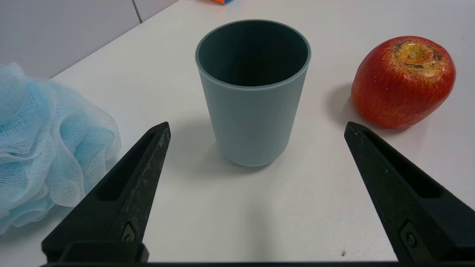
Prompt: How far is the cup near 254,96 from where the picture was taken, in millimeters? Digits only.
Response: 130

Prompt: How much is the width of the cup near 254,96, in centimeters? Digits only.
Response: 6.5

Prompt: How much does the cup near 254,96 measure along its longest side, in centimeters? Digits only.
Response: 10.6

